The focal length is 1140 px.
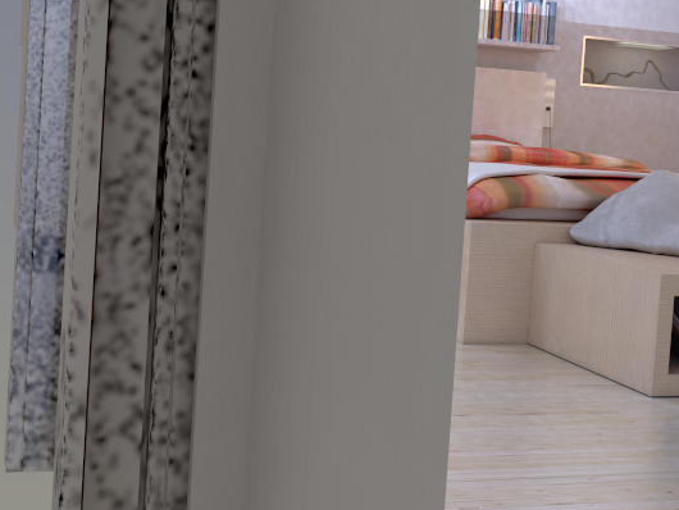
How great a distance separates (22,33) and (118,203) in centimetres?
509

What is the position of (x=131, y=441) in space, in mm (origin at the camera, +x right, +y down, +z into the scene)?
(-196, 174, 1083)

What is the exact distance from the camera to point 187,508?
3.58 ft

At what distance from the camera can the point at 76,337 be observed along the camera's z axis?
1001 millimetres

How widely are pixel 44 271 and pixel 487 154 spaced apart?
3700 mm

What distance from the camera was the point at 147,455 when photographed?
110 cm

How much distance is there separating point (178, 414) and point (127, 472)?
0.23 feet

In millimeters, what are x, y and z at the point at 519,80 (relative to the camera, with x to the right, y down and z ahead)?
(1040, -1010, 6513)

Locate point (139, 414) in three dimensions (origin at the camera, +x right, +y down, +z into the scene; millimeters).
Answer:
(-189, 149, 1082)

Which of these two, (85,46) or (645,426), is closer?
(85,46)

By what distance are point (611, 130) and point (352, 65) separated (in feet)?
20.6

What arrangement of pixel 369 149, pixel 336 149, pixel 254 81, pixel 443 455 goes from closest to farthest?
pixel 443 455 → pixel 369 149 → pixel 336 149 → pixel 254 81

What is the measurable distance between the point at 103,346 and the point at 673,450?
5.25 feet

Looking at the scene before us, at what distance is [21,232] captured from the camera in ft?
6.25

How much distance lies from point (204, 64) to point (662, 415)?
188 cm

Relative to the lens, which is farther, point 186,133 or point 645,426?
point 645,426

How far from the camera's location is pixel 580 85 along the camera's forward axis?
675 cm

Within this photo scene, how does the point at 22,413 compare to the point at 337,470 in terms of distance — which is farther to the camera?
the point at 22,413

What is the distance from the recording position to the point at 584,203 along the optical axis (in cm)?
351

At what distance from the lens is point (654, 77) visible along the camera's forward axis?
7250 millimetres

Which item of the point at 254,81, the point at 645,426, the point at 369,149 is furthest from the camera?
the point at 645,426

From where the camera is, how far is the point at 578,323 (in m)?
3.14

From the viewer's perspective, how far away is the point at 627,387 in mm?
2909
